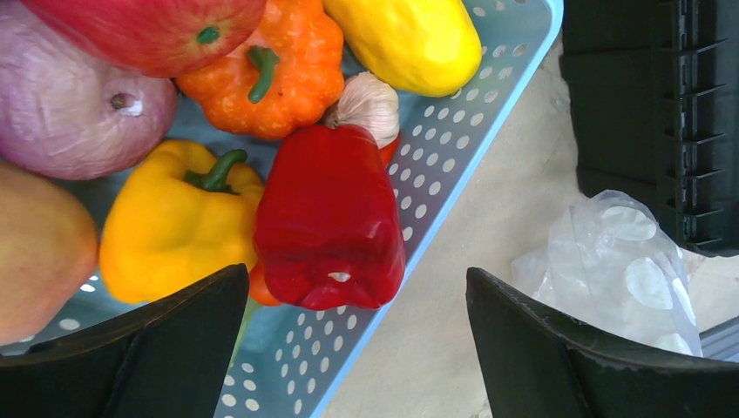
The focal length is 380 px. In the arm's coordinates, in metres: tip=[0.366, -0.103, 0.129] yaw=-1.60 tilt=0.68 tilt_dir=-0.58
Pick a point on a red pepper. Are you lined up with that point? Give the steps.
Red pepper: at (327, 234)
Spot straight below the gripper: (345, 261)
Gap right in the image ≈ -0.007 m
Gap up in the image ≈ 0.013 m
Image right, in the arm's axes = (cos(yaw), sin(yaw)) = (cos(-1.60), sin(-1.60)) = (-0.029, -1.000)
Image up, in the arm's axes = (-sin(yaw), cos(yaw)) = (1.000, -0.029)
Move = gap right × image right + gap up × image up = -0.007 × (-0.029, -1.000) + 0.013 × (1.000, -0.029) = (0.013, 0.007) m
New position = tip + move = (0.366, -0.103) + (0.013, 0.007) = (0.379, -0.096) m
Distance to move = √(0.013² + 0.007²) = 0.015 m
Lined up (within 0.02 m)? 0.015 < 0.02, so yes
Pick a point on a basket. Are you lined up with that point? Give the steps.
Basket: at (303, 344)
Spot straight below the gripper: (345, 261)
Gap right in the image ≈ -0.007 m
Gap up in the image ≈ -0.081 m
Image right, in the arm's axes = (cos(yaw), sin(yaw)) = (cos(-1.60), sin(-1.60)) = (-0.029, -1.000)
Image up, in the arm's axes = (-sin(yaw), cos(yaw)) = (1.000, -0.029)
Move = gap right × image right + gap up × image up = -0.007 × (-0.029, -1.000) + (-0.081) × (1.000, -0.029) = (-0.081, 0.009) m
New position = tip + move = (0.366, -0.103) + (-0.081, 0.009) = (0.285, -0.094) m
Distance to move = √((-0.081)² + 0.009²) = 0.081 m
Lined up (within 0.02 m)? 0.081 ≥ 0.02, so no
